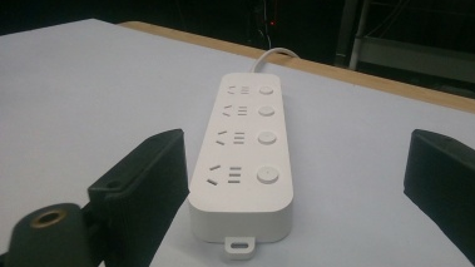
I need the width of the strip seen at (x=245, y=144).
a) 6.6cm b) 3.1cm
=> a
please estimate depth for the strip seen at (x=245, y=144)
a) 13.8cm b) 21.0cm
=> b
